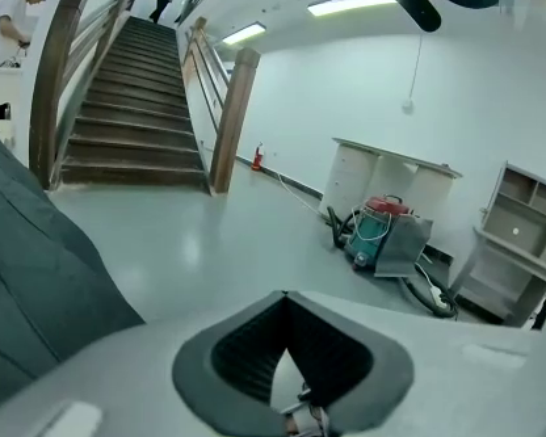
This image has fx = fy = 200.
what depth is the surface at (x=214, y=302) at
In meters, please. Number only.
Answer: 0.68
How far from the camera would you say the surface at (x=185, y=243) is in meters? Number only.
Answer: 0.95
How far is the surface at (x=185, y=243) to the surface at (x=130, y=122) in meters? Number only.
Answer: 1.48
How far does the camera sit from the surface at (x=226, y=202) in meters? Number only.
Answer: 1.58
